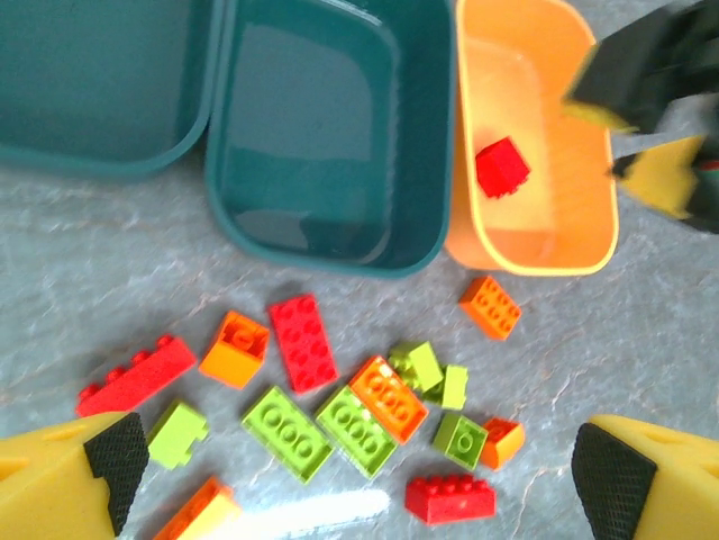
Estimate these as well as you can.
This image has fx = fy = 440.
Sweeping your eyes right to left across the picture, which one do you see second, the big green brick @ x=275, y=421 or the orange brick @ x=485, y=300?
the big green brick
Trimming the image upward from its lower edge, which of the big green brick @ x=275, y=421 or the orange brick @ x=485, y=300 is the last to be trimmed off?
the orange brick
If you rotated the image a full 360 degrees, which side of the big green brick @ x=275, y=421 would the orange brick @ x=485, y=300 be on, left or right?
right
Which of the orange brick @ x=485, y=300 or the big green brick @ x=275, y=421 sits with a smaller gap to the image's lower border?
the big green brick
